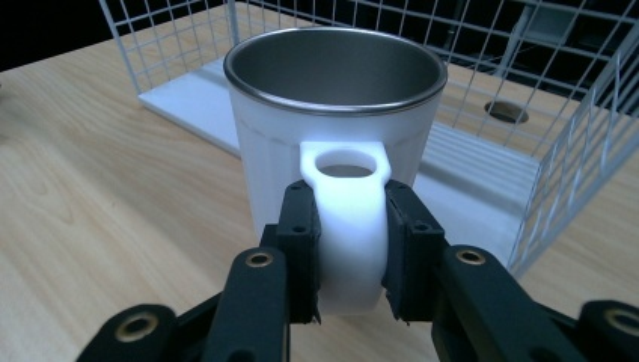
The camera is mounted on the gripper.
Note to self: check how much farther the spot at pixel x=480, y=106 is from the camera than the spot at pixel x=407, y=225. No need to be exact. Use a full sentence.

The extra depth of the spot at pixel x=480, y=106 over the spot at pixel x=407, y=225 is 13 in.

Distance of the spot at pixel x=525, y=58 from the lens? No need to be exact. Use a full sentence.

Seen from the camera, the spot at pixel x=525, y=58 lies at a depth of 71 in.

white mug visible?

yes

